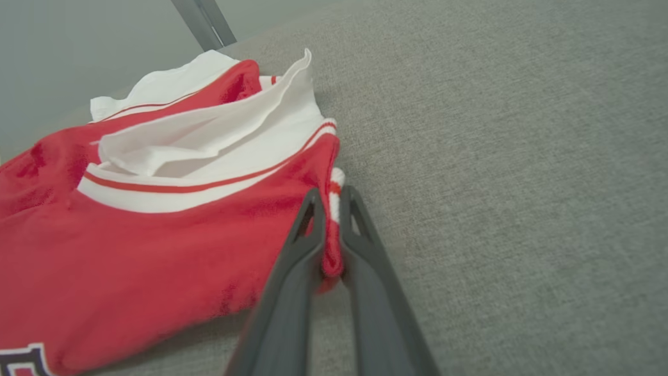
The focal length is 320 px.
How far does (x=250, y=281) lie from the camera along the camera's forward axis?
0.12 m

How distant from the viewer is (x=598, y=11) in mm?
193

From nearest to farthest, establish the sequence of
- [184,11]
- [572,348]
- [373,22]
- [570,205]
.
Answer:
[572,348], [570,205], [373,22], [184,11]

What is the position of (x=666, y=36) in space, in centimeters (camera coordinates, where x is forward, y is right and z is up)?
(16.6, 18.3, 8.3)

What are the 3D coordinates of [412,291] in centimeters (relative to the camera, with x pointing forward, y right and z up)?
(12.3, 3.0, -3.9)

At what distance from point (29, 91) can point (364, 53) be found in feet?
2.53

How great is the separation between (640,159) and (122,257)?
0.731 feet

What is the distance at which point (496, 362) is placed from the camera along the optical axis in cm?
10.5

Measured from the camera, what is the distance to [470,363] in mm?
107

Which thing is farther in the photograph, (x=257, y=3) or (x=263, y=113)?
(x=257, y=3)

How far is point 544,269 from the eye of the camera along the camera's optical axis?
11.6cm

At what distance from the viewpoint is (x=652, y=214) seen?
11.7cm

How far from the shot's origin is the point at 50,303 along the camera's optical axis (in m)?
0.13

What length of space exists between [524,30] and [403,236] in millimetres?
165

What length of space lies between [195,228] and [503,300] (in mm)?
125

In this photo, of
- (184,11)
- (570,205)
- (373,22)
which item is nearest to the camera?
(570,205)

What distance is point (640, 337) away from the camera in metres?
0.10

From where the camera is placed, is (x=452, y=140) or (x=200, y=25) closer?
(x=452, y=140)

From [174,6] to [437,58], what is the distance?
0.56 meters

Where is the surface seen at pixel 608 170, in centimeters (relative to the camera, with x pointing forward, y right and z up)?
(13.0, 11.2, 0.7)

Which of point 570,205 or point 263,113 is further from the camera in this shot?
point 263,113

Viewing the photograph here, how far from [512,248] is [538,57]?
0.12 meters

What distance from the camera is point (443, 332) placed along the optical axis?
11.3cm
